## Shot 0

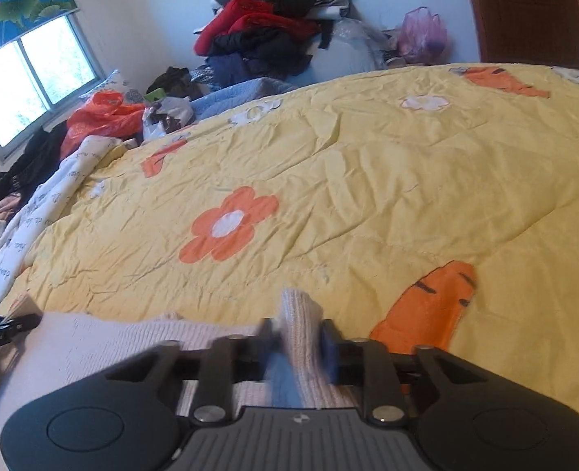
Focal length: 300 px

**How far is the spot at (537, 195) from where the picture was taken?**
approximately 6.5 inches

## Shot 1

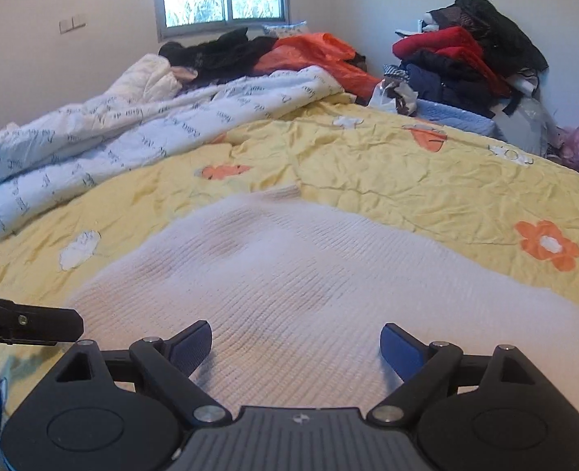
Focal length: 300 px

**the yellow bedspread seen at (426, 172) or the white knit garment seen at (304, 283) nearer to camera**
the white knit garment

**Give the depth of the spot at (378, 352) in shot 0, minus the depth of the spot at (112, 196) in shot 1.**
-12.1 inches

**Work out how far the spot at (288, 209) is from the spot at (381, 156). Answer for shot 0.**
approximately 3.9 inches

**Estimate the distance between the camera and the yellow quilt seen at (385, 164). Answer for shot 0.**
approximately 10.0 inches

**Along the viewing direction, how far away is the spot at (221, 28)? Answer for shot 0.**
approximately 52.5 inches

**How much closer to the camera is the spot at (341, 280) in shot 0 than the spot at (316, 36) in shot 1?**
27.0 inches

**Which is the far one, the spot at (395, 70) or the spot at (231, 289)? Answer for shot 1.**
the spot at (395, 70)

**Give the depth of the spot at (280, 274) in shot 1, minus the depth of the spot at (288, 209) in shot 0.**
-2.0 inches

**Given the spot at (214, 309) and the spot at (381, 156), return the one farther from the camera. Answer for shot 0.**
the spot at (381, 156)

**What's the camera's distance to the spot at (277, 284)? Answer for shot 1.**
approximately 7.9 inches

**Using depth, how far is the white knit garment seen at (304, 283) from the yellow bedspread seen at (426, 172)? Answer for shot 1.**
approximately 11.5 inches

